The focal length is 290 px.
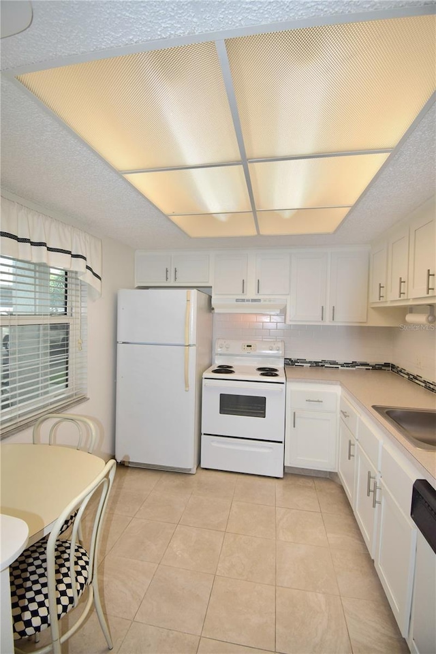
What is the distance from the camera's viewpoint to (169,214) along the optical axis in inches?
82.8

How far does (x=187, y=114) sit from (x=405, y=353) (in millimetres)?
2707

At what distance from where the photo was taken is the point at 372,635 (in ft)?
4.40

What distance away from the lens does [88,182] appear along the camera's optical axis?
1.62 metres

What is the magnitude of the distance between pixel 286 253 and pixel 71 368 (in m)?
2.29

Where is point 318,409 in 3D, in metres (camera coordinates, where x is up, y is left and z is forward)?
(-0.74, -0.91, 2.60)

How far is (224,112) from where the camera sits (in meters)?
1.08

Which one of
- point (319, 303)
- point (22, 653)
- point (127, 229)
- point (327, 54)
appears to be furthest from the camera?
point (319, 303)

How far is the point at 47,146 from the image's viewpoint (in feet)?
4.21

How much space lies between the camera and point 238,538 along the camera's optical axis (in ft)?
6.35

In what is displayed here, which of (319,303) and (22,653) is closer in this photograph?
(22,653)

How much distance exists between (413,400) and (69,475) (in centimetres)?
213

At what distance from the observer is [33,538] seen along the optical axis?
0.96 meters

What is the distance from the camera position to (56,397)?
221 centimetres

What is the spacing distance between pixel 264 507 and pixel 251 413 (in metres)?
0.75

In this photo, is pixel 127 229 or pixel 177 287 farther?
pixel 177 287

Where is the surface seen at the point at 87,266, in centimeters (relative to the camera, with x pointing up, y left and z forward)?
(49, 107, 235)

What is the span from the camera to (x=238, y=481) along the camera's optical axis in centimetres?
261

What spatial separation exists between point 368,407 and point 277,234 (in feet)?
5.15

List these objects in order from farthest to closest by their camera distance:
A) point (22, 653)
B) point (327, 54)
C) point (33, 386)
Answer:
point (33, 386) → point (22, 653) → point (327, 54)

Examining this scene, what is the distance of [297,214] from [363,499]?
6.37 feet

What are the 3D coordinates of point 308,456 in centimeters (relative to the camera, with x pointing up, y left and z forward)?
(-118, -83, 263)

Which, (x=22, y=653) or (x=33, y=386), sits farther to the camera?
(x=33, y=386)
